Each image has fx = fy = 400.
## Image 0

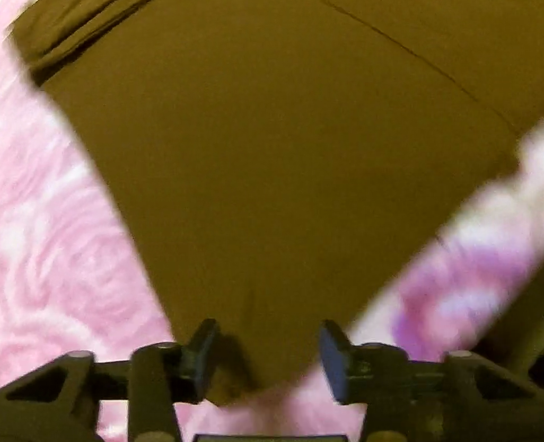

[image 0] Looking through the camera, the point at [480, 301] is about 18.0 centimetres away.
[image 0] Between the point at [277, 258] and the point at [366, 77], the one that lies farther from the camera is the point at [366, 77].
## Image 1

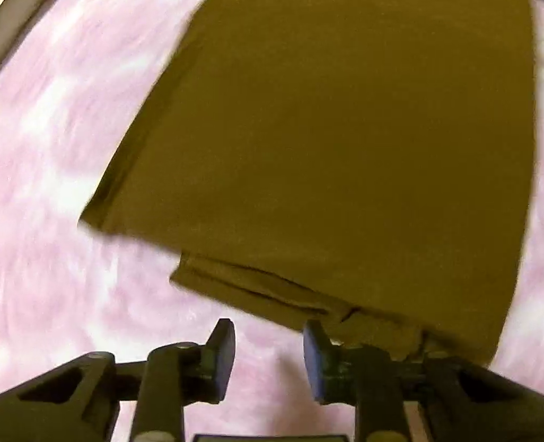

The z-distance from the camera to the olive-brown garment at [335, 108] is 26.6 centimetres.
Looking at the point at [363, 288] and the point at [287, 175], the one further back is the point at [287, 175].
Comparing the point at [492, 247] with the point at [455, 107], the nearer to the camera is the point at [492, 247].
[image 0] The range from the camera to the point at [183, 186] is 23.1 centimetres.
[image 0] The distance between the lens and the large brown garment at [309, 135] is 22.6 centimetres.
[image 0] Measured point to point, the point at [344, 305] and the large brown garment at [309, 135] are 9.9 centimetres apart.
